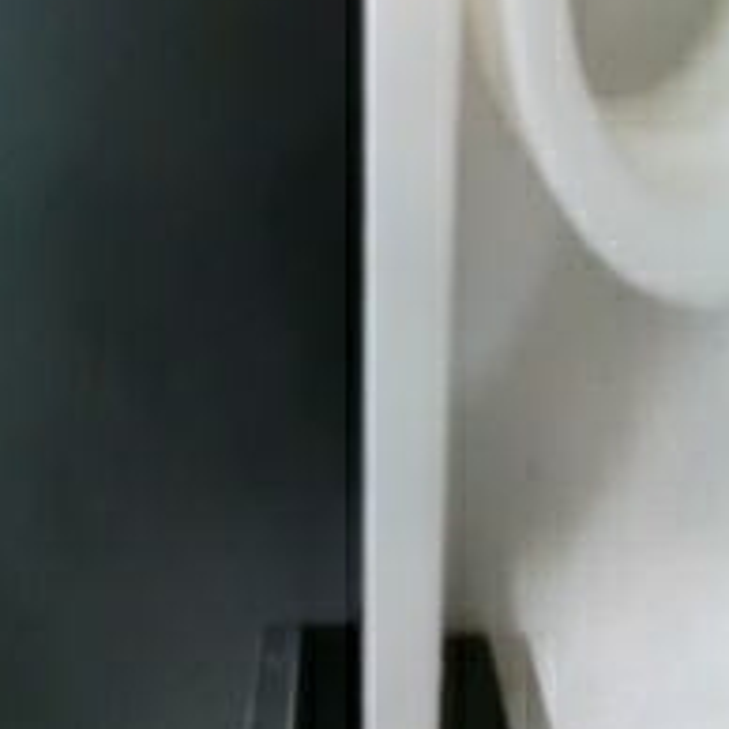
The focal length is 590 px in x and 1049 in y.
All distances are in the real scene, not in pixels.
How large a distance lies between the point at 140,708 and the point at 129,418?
0.04 metres

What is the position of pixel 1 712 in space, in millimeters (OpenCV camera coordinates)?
(-73, 40, 119)

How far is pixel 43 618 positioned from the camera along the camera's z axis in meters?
0.11

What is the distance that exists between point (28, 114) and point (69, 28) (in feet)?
0.04

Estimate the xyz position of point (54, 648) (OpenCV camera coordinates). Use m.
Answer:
(-0.060, 0.031, 0.115)

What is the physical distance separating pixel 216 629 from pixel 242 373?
3.0cm

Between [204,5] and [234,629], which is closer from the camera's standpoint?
[204,5]

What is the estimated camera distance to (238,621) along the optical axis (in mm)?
110

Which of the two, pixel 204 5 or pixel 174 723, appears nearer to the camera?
pixel 204 5

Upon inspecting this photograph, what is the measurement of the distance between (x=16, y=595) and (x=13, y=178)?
0.05m

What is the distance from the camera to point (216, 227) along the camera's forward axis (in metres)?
0.10

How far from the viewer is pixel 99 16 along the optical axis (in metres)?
0.09

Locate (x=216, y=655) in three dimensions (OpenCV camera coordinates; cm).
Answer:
(-2.8, 3.1, 11.2)

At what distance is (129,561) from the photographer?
0.11 meters

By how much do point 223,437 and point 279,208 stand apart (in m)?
0.03

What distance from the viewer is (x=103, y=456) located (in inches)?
4.14

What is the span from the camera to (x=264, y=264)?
9.6 cm

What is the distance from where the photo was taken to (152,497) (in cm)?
10.6

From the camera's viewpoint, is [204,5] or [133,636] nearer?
[204,5]

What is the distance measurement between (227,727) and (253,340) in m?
0.05

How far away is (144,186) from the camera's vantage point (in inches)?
3.73
